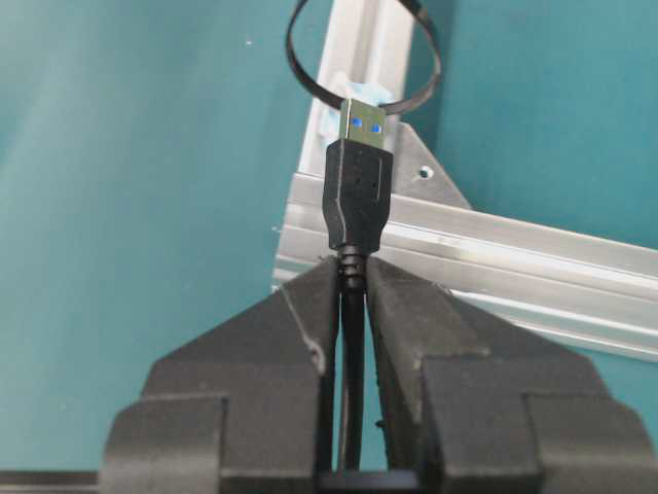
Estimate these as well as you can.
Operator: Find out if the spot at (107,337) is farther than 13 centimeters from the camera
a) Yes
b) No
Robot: a
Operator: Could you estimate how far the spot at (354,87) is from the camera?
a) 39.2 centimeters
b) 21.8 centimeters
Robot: b
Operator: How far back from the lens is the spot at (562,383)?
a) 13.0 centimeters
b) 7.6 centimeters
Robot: b
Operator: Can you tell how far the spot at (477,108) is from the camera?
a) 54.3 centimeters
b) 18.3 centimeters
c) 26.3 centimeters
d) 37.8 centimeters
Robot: c
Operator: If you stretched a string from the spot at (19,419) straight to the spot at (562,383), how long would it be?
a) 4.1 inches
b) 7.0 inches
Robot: b
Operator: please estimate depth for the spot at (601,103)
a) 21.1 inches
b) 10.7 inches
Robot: b
